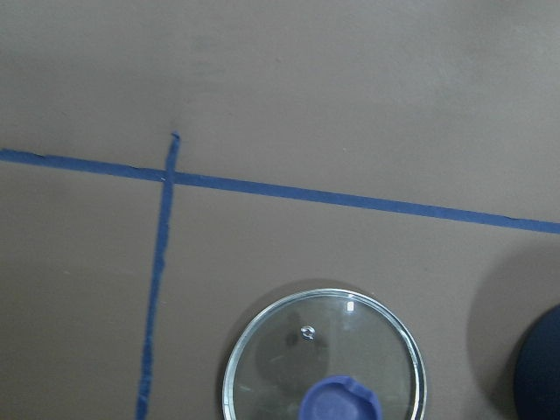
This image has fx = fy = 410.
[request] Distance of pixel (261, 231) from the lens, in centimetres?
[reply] 34.4 centimetres.
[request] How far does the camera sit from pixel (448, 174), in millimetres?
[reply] 362 millimetres.
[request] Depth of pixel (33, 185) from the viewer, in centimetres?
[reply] 32.5 centimetres.
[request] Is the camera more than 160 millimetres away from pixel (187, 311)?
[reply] Yep.
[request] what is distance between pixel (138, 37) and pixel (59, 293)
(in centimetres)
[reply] 21.8 centimetres.
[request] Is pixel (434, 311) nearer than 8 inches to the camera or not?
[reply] Nope.
